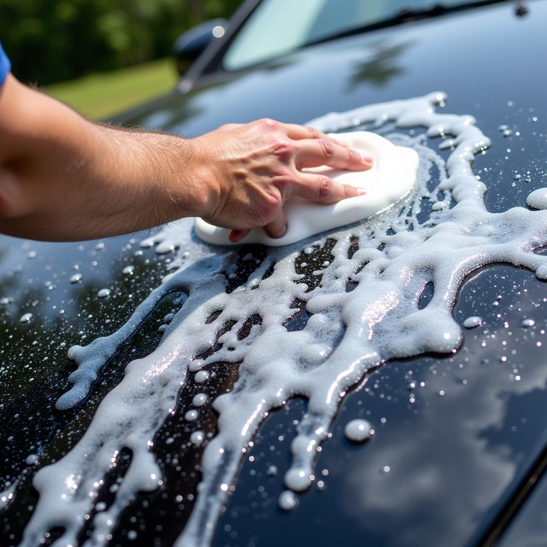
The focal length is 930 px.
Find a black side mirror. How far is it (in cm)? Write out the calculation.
Location: (196, 42)
Edge pixels: (176, 62), (225, 19)
Size in pixels = √((225 - 176)² + (62 - 19)²) = 65 px
Real size ≈ 21.0 cm
Depth = focal length × real size / size in pixels = 930 × 21.0 / 65 = 300.5 cm
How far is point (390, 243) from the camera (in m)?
1.610
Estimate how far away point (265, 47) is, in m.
2.622
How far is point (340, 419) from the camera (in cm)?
133.1
